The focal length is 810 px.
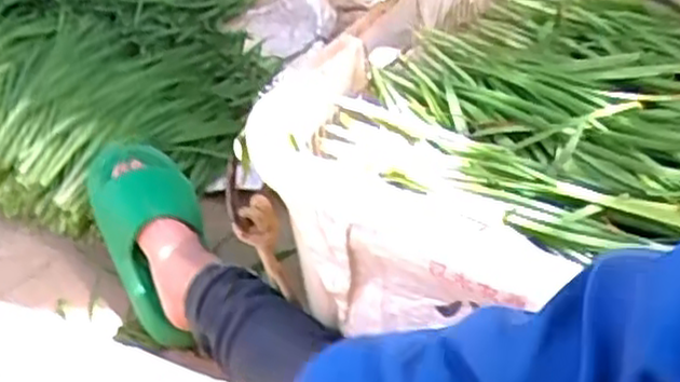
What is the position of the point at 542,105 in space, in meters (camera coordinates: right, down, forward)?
(0.161, -0.069, 0.667)

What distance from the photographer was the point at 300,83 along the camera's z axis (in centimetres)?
67.8

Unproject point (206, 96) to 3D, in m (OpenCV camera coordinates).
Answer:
(-0.178, -0.126, 1.075)

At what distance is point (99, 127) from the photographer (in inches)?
40.90

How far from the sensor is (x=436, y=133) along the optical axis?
634 millimetres

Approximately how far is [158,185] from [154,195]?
0.016 meters

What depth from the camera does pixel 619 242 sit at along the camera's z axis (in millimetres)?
588

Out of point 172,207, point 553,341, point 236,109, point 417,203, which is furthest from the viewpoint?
point 236,109

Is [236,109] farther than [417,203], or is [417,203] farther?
[236,109]

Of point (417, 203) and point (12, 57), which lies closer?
point (417, 203)

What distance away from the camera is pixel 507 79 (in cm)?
67.4

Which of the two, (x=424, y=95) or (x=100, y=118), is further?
(x=100, y=118)

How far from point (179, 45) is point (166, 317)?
0.443 m

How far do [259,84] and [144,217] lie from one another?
14.60 inches

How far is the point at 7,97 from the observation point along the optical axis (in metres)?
1.044

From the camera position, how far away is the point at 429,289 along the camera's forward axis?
588 mm

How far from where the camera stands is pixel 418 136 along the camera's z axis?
632 millimetres

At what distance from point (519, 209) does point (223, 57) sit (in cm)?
70.6

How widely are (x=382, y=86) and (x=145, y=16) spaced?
55.8 centimetres

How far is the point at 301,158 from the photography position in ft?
2.008

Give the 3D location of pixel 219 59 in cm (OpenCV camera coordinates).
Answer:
(-17.7, -19.3, 118.2)

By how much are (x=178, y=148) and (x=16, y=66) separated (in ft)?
0.812

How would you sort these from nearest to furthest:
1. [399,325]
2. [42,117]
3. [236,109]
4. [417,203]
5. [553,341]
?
[553,341] < [417,203] < [399,325] < [42,117] < [236,109]
